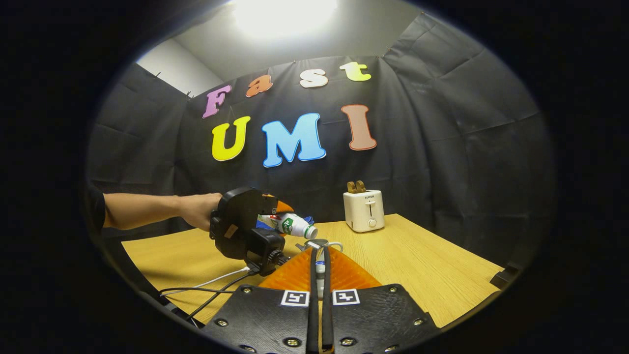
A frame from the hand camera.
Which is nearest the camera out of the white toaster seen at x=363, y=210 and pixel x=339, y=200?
The closer one is the white toaster seen at x=363, y=210.
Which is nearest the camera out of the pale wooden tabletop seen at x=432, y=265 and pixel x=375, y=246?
The closer one is the pale wooden tabletop seen at x=432, y=265.
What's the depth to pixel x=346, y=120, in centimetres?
Maybe 81.6 centimetres.
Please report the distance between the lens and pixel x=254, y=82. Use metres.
0.982 metres, roughly.
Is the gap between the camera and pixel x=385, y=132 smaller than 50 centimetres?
No
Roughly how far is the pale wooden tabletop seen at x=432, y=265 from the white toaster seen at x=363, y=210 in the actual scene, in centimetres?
That's roughly 34.5 centimetres.
